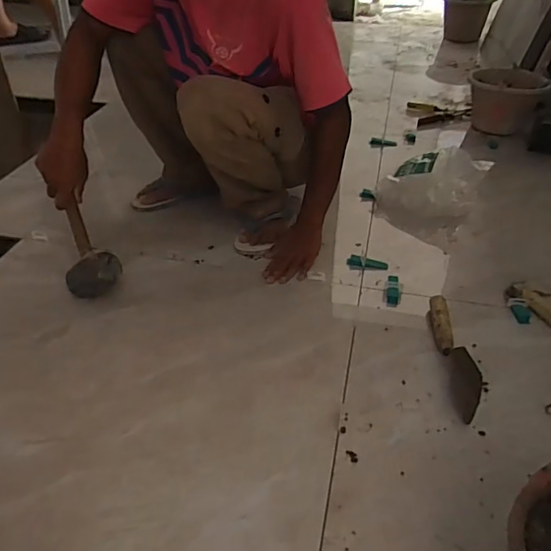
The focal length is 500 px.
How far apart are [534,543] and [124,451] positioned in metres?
0.533

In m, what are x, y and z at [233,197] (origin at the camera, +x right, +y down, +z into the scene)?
(-0.089, -0.167, 1.066)

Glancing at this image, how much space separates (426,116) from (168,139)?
962mm

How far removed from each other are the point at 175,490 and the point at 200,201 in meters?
0.725

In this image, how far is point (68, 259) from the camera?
1.085m

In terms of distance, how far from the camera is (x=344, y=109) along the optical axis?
98.7 centimetres

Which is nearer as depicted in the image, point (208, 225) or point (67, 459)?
point (67, 459)

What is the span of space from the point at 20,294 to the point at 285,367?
1.858 feet

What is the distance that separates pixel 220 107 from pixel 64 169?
34.5cm

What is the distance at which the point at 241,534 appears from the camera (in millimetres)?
636

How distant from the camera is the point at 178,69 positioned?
3.371 feet

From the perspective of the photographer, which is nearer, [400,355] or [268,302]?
[400,355]

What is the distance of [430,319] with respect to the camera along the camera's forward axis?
3.050 feet

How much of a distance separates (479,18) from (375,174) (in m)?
1.493

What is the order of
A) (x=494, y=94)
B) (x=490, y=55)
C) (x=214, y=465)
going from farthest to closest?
(x=490, y=55), (x=494, y=94), (x=214, y=465)

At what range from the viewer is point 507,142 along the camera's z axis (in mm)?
1589

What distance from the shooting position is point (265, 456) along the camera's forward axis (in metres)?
0.731

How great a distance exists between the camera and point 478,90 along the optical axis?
62.03 inches

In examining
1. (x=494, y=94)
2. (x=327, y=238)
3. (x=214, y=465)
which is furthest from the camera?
(x=494, y=94)

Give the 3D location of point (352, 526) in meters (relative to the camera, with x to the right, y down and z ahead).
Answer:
(0.101, 0.328, 0.654)

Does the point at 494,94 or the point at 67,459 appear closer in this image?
the point at 67,459

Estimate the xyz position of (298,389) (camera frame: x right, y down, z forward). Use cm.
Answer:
(3.9, 19.2, 84.2)

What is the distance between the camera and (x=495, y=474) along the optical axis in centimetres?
69.7
